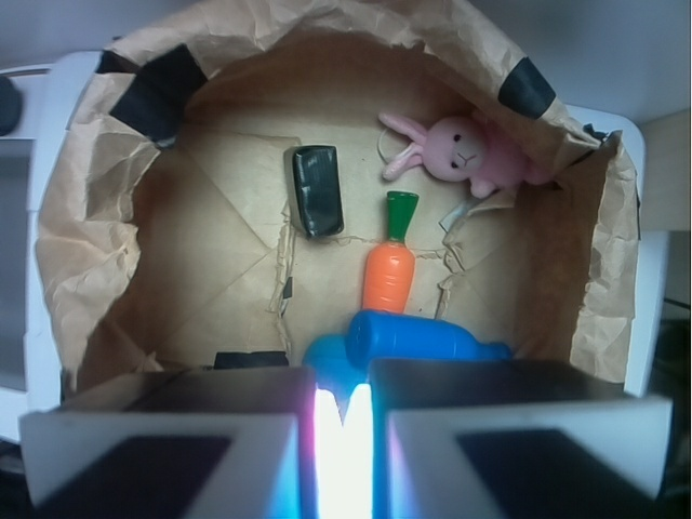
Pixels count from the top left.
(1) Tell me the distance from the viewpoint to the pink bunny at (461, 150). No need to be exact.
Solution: about 21cm
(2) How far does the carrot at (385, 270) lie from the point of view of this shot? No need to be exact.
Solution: about 22cm
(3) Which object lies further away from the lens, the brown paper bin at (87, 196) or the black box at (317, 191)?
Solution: the black box
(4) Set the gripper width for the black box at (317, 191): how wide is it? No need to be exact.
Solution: about 3cm
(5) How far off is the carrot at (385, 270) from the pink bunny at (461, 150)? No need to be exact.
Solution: about 9cm
